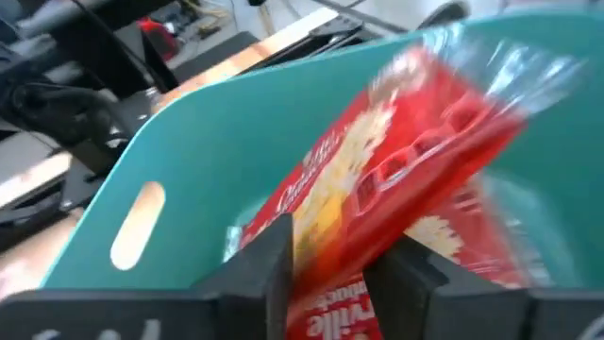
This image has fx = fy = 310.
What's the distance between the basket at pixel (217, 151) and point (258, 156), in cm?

3.4 centimeters

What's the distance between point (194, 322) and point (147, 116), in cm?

47.1 centimeters

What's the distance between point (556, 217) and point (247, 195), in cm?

23.1 centimeters

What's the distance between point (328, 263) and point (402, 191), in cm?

2.9 centimeters

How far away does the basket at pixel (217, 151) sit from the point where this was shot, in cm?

24.8 centimeters

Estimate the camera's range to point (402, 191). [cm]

7.3 centimeters

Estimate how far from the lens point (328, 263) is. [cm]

8.5 centimeters

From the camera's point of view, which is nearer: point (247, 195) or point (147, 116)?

Point (247, 195)

